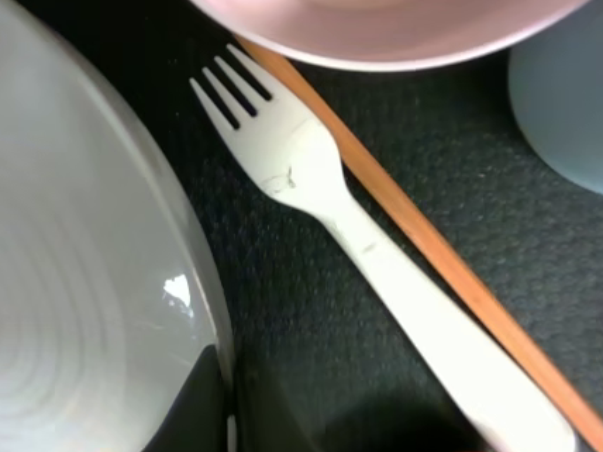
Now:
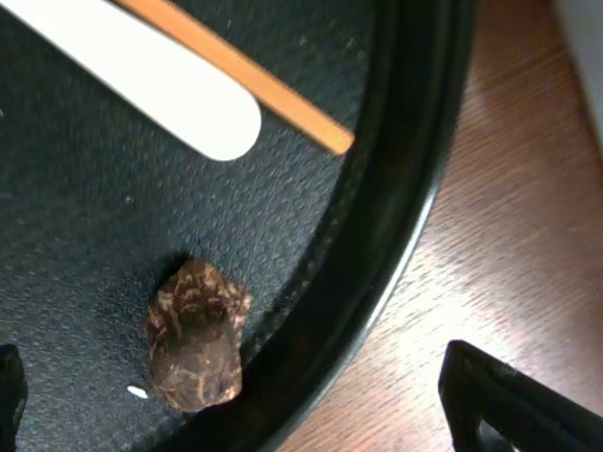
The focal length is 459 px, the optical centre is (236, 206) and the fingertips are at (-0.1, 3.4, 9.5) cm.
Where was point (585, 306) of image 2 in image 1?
out of view
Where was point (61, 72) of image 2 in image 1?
[395, 345]
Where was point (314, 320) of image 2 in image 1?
out of view
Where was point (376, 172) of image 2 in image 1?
out of view
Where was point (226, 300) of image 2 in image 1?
out of view
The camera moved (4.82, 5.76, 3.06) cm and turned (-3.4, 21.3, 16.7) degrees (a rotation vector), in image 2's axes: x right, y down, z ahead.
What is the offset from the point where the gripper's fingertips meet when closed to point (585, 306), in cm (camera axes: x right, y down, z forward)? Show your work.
In image 1: out of view, so can't triangulate
Estimated depth ≈ 20.1 cm
Right of the camera ≈ 15.5 cm
Down from the camera ≈ 4.4 cm
From the fingertips = (right, down, depth) − fingertips = (15.5, 4.4, 20.1) − (-0.1, 3.4, 9.5) = (15.6, 1.0, 10.6) cm
Between the fingers? no
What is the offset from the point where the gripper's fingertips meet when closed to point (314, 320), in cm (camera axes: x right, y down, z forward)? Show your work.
In image 1: out of view, so can't triangulate
Estimated depth ≈ 15.6 cm
Right of the camera = (x − centre x) × depth ÷ focal length = (314 − 236) × 15.6 ÷ 459 = 2.7 cm
Down from the camera = (y − centre y) × depth ÷ focal length = (320 − 206) × 15.6 ÷ 459 = 3.9 cm
From the fingertips = (right, down, depth) − fingertips = (2.7, 3.9, 15.6) − (-0.1, 3.4, 9.5) = (2.8, 0.5, 6.1) cm
Between the fingers? no
